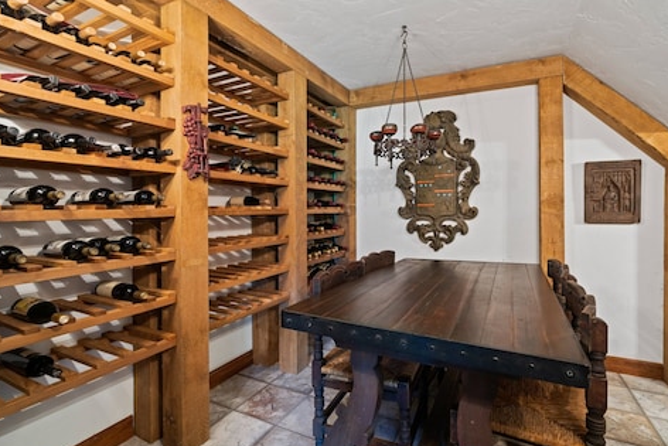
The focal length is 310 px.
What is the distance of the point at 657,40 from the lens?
1.51 metres

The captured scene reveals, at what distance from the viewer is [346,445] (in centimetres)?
141

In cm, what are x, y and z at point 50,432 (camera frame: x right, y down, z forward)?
(-135, 100, 178)

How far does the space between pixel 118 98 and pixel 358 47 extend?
167 centimetres

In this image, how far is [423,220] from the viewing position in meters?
3.14

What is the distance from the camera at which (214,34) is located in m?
2.01

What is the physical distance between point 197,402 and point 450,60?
9.93 feet

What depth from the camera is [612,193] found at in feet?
7.71

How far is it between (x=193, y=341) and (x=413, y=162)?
7.76ft

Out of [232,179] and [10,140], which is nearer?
[10,140]

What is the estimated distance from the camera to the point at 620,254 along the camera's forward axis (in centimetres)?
237

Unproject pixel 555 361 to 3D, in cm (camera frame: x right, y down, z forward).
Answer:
(65, 40, 88)

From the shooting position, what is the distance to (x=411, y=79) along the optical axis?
2964 mm

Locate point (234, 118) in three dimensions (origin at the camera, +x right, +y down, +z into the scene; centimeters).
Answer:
(-75, -83, 249)

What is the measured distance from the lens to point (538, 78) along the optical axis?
2.41m

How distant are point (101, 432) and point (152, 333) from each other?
1.99ft

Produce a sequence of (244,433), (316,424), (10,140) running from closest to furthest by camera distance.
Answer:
(10,140) → (316,424) → (244,433)

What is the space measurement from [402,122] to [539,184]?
1.49 metres

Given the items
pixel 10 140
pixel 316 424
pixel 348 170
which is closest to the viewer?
pixel 10 140

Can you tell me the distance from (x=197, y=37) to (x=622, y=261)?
137 inches

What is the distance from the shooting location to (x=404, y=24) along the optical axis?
2.04 meters

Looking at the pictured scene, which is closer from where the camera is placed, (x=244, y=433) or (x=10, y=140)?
(x=10, y=140)

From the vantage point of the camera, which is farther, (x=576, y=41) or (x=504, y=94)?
(x=504, y=94)
